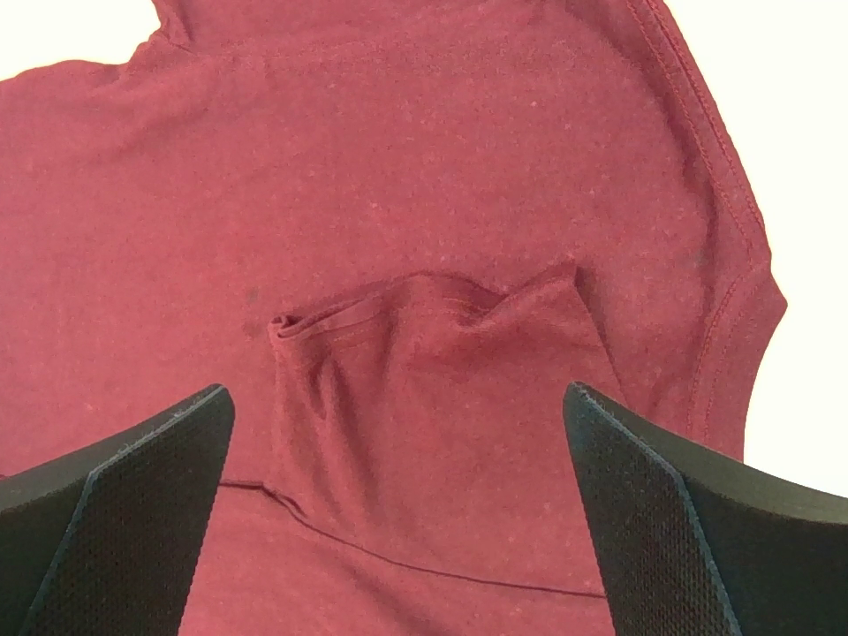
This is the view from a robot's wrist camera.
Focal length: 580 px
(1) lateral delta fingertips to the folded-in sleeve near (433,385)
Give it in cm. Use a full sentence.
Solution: The left/right gap between the gripper fingers and the folded-in sleeve near (433,385) measures 1.4 cm right.
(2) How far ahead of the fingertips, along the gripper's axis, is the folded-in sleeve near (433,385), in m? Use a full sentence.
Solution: The approach-axis offset between the TCP and the folded-in sleeve near (433,385) is 0.081 m.
